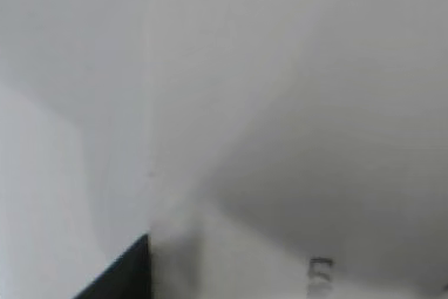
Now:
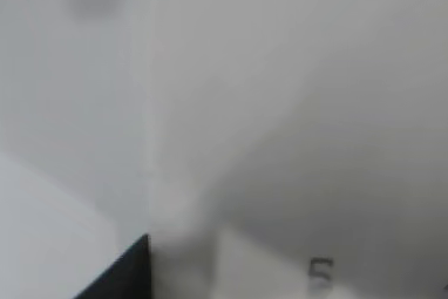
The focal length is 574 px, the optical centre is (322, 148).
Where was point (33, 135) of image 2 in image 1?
[47, 39]
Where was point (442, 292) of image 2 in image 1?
moved
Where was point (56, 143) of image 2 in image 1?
[69, 45]
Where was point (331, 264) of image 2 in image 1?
moved
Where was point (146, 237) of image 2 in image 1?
on the gripper
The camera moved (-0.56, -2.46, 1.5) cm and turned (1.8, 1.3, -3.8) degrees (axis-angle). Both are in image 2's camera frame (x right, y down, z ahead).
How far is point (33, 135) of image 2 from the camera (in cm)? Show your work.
Match in image 1: (47, 39)
Lens distortion: small
Corrected for the turn = (47, 39) rotated by (-1.8, -1.3, 3.8) degrees = (40, 38)
Parallax in y = 38 - 135 = -97 px
Pixels from centre = 38 - 148 = -110 px
Depth = (focal length · move down - pixels from centre · move ahead) / parallax = (574 · (-2.46) - (-110) · 1.5) / (-97) = (-1412.04 - (-165)) / (-97) = -1247.04 / (-97) = 12.9 cm
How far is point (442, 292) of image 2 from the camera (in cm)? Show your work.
Match in image 1: it moved, so can't triangulate
Estimated depth ≈ 9.9 cm
